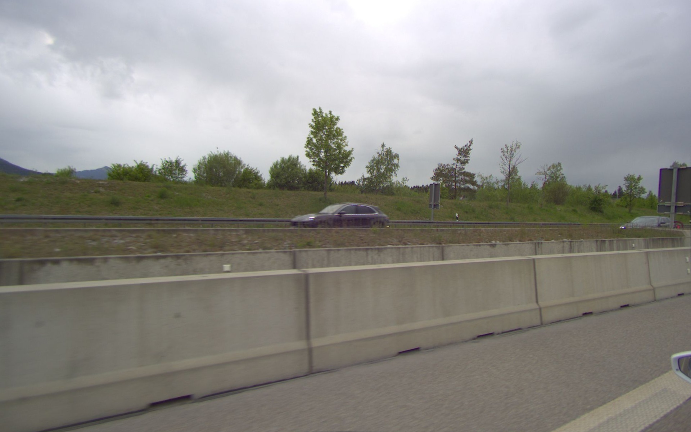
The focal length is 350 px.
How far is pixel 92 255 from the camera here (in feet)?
16.3

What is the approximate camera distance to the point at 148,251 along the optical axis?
5369 mm

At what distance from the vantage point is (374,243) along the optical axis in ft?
24.7

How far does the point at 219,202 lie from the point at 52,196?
9019mm

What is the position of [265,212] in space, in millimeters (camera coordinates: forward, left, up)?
(24726, 5804, 429)

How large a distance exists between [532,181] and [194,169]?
4920 centimetres

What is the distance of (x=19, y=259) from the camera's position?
453 centimetres

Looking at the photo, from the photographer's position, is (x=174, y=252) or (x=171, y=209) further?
(x=171, y=209)

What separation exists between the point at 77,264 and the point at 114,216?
17.6 m

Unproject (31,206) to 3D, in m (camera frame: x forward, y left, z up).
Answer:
(18.62, 16.62, 0.63)

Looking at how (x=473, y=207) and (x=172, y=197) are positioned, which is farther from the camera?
(x=473, y=207)

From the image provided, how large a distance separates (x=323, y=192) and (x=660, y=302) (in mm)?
26678

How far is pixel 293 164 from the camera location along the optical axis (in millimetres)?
33589

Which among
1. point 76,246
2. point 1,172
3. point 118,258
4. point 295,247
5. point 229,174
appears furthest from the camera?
point 229,174

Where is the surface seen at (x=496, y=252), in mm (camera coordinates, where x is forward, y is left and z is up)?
(8756, -3665, -793)

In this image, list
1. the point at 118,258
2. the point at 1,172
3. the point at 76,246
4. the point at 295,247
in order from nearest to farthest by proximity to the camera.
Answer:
the point at 118,258, the point at 76,246, the point at 295,247, the point at 1,172

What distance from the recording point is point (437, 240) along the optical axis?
852 cm

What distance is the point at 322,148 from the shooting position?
29.5 m

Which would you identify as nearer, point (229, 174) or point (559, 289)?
point (559, 289)

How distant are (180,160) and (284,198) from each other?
30.7 feet

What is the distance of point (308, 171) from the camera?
118 ft

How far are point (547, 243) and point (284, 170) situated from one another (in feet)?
86.9

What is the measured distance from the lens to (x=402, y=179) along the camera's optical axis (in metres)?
41.5
